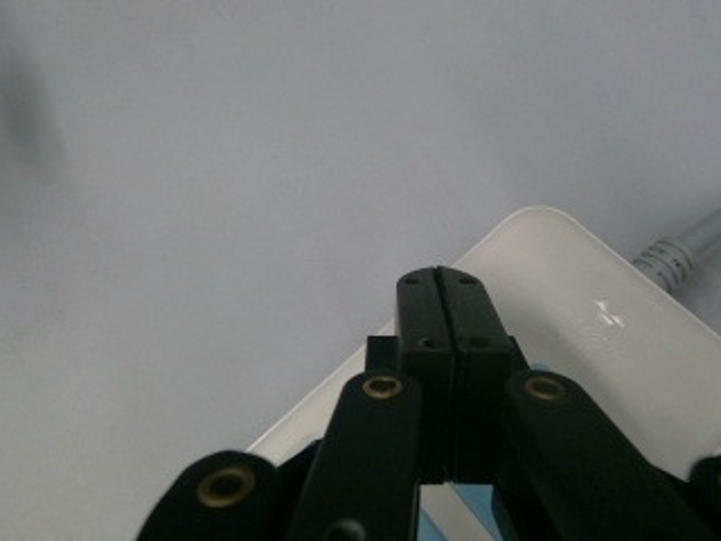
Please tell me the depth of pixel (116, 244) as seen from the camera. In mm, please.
around 194 mm
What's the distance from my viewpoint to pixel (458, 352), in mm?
around 74 mm
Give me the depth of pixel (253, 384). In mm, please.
around 159 mm
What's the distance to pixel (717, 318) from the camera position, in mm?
around 132 mm
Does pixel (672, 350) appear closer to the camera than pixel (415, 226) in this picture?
yes
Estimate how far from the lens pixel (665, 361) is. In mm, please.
around 106 mm
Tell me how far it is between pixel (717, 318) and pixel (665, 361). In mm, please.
around 42 mm
